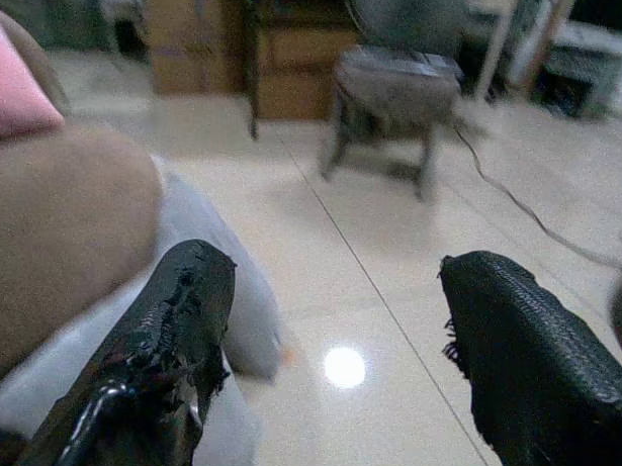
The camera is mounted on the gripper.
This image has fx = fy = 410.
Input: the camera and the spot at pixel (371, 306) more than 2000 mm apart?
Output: No
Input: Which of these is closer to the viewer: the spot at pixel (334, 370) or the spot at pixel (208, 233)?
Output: The spot at pixel (208, 233)
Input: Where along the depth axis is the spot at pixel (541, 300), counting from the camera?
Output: 73 mm
